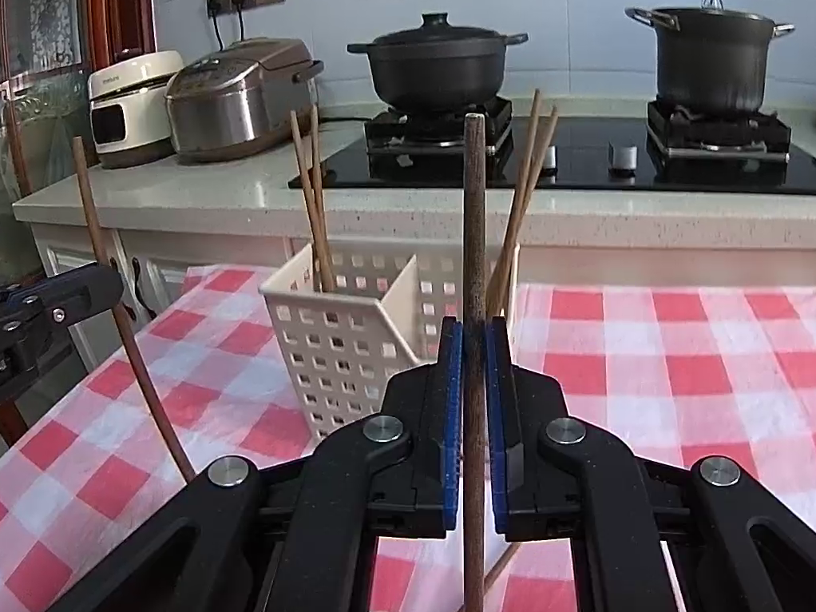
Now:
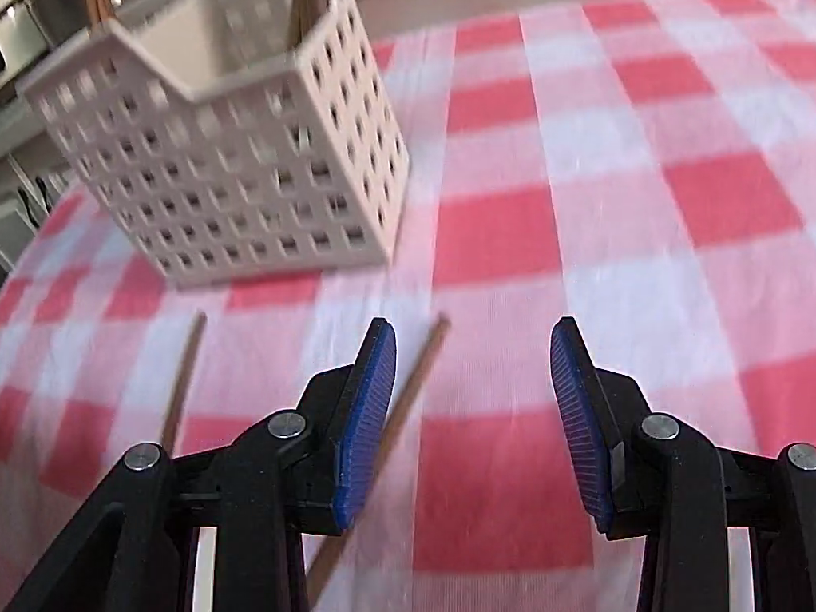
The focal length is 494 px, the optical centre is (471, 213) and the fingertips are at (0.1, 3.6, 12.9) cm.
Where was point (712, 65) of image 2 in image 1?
[736, 367]
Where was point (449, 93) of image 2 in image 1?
[544, 354]
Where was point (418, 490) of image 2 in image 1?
out of view
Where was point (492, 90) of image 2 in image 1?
[576, 359]
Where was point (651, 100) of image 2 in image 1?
[687, 393]
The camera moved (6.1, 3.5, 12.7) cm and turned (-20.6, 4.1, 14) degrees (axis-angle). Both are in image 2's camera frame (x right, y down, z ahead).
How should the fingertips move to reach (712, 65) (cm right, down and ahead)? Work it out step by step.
Same point in image 1: (736, 367)
Lens distortion: too large to triangulate
Depth by eye ≈ 29.2 cm
Right of the camera ≈ 16.1 cm
Down from the camera ≈ -9.9 cm
Offset = (right, down, depth) − fingertips = (16.1, -9.9, 29.2) − (0.1, 3.6, 12.9) = (16.0, -13.5, 16.3) cm
Between the fingers? no
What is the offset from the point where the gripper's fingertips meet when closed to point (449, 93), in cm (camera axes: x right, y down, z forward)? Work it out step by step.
Same point in image 1: (544, 354)
Lens distortion: too large to triangulate
Depth by eye ≈ 33.6 cm
Right of the camera ≈ -1.6 cm
Down from the camera ≈ -8.3 cm
Offset = (right, down, depth) − fingertips = (-1.6, -8.3, 33.6) − (0.1, 3.6, 12.9) = (-1.7, -11.9, 20.7) cm
Between the fingers? no
